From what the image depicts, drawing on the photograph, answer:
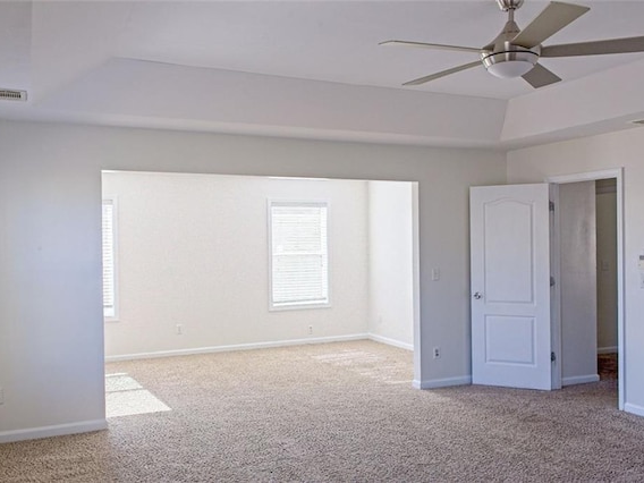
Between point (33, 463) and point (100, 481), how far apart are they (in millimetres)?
659

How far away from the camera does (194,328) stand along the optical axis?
7994 mm

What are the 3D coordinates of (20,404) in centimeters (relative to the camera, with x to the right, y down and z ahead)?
(-229, 124, 451)

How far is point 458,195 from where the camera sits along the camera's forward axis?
6215 millimetres

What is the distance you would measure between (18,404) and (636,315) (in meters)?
5.01

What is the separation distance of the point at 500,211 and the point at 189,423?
11.8ft

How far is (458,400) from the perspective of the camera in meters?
5.51

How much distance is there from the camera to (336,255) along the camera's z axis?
8.87m

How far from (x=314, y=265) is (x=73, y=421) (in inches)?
182

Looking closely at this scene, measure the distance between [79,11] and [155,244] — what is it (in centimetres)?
528

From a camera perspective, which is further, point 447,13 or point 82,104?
point 82,104

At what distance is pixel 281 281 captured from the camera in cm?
858

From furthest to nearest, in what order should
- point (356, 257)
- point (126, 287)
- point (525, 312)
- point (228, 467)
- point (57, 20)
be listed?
point (356, 257) → point (126, 287) → point (525, 312) → point (228, 467) → point (57, 20)

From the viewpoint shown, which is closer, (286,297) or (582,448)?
(582,448)

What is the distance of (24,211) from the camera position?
4.52 metres

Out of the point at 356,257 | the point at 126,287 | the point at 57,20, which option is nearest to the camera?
the point at 57,20

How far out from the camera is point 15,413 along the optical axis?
177 inches

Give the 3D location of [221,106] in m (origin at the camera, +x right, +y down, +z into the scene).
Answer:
(-0.76, -1.02, 4.51)

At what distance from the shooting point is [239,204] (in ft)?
27.1

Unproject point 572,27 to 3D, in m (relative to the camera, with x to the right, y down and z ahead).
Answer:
(1.45, -1.24, 3.49)

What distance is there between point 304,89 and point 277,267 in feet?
14.0

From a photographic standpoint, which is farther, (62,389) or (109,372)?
(109,372)

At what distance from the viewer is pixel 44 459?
13.4ft
